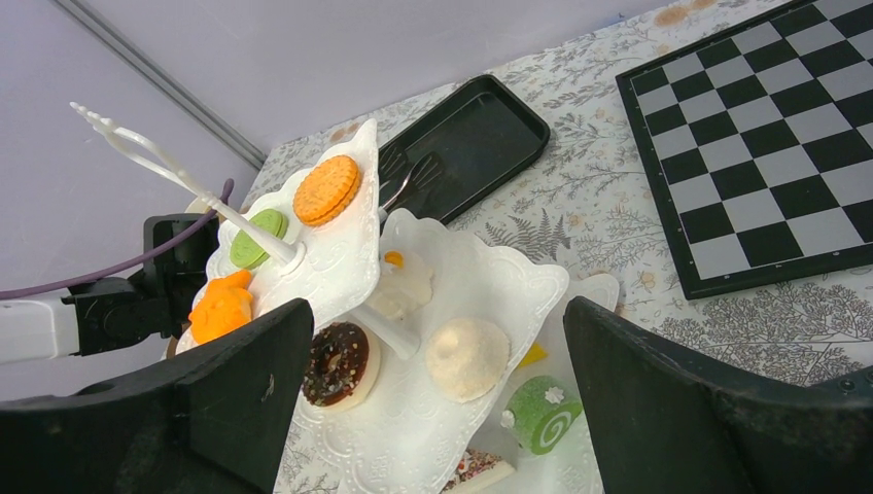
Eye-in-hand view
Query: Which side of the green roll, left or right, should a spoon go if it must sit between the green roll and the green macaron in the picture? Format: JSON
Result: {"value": "left"}
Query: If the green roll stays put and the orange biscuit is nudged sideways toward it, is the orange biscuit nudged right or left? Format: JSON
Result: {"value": "right"}
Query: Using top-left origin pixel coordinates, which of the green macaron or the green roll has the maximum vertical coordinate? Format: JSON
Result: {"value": "the green roll"}
